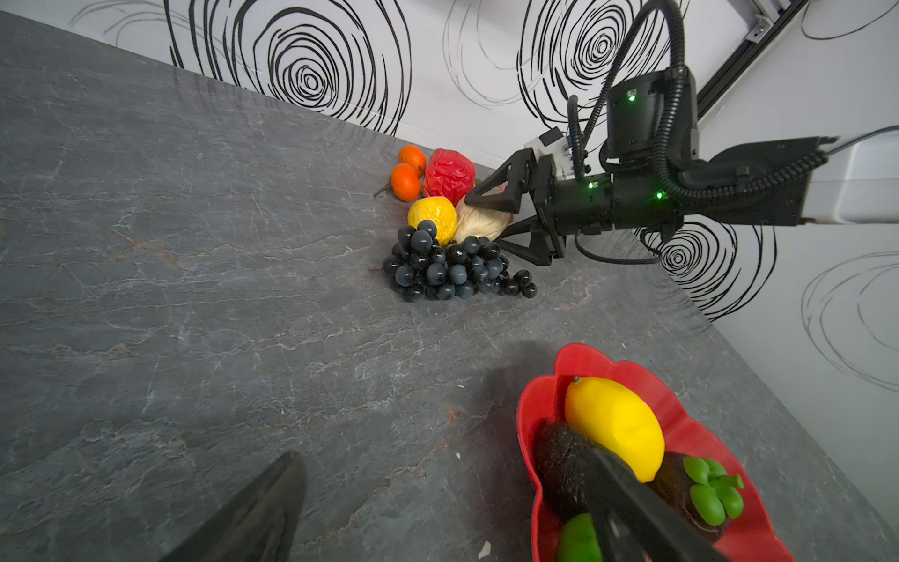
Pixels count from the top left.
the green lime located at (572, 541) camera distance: 173 millimeters
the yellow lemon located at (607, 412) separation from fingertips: 196 millimeters
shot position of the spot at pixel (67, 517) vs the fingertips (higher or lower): lower
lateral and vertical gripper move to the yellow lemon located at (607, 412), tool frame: right by 123 millimeters, then down by 104 millimeters
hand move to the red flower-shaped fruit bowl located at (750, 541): right by 245 millimeters, then down by 199 millimeters, then forward by 75 millimeters
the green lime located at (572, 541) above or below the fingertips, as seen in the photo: below
